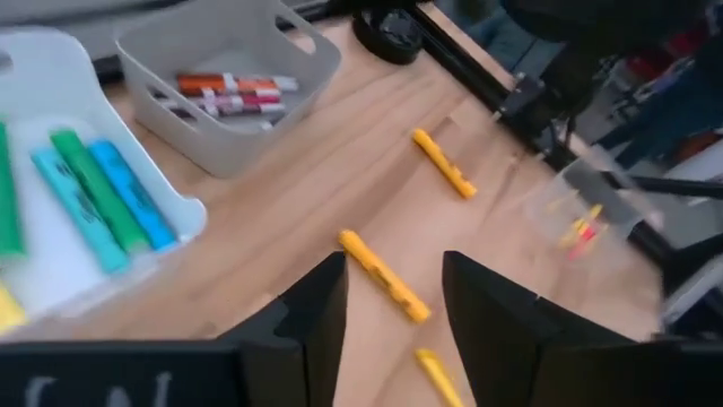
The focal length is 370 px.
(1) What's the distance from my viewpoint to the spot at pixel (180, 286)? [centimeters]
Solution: About 29.2 centimetres.
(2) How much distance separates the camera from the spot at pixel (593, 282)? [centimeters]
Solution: About 55.1 centimetres.
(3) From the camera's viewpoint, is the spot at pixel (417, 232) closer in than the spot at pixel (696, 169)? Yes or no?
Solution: Yes.
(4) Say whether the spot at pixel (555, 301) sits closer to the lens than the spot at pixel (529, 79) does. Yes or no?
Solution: Yes.
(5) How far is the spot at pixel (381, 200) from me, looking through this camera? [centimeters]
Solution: About 43.8 centimetres.
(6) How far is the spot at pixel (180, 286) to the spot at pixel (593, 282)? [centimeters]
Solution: About 56.2 centimetres.
